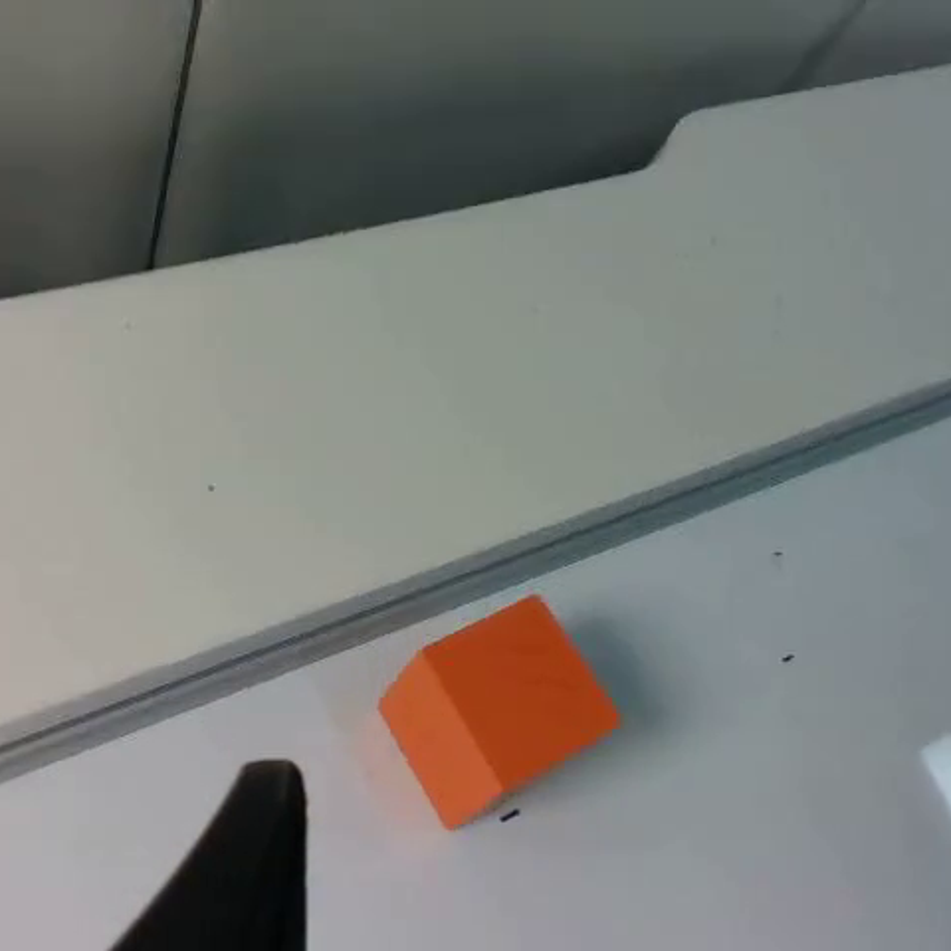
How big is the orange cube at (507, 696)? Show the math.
Real span ≈ 6.9 cm
Opposite edges: (407, 759), (578, 652)
Apparent span = √((578 − 407)² + (759 − 652)²) = 202 px
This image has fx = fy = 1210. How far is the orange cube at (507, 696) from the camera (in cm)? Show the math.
Distance from the camera = focal length × real span / apparent span = 1210 × 6.9 / 202 = 41.3 cm
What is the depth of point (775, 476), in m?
0.528
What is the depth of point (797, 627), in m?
0.488
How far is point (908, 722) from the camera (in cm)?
47.8
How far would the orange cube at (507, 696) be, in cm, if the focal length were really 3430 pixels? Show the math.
Distance from the camera = focal length × real span / apparent span = 3430 × 6.9 / 202 = 117.2 cm
